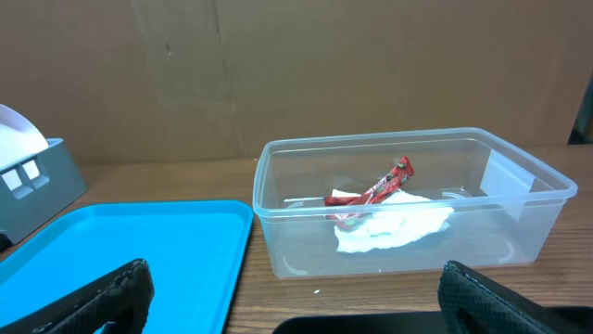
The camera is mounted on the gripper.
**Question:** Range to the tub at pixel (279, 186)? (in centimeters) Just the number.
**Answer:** 46.5

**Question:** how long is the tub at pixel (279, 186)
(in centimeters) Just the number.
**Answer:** 29.8

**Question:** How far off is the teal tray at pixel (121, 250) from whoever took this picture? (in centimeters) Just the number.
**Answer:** 39.7

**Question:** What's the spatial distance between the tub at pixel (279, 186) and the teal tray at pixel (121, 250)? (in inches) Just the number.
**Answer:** 9.1

